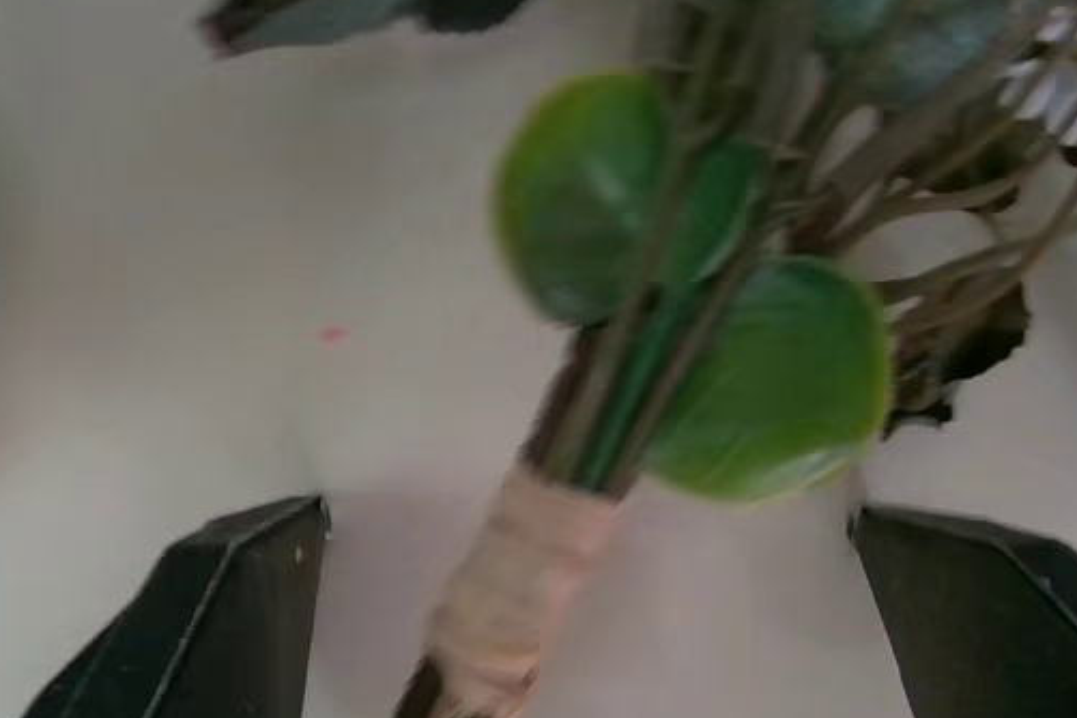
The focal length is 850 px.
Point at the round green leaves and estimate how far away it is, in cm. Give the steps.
Pixel: (766, 379)
Opposite edges: (722, 500), (857, 285)
Size in the image = √((857 − 722)² + (500 − 285)²) = 254 px
Real size ≈ 2.5 cm
Depth = focal length × real size ÷ size in the image = 850 × 2.5 ÷ 254 = 8.4 cm
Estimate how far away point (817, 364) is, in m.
0.085
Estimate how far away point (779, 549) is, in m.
0.103
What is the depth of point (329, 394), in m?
0.105
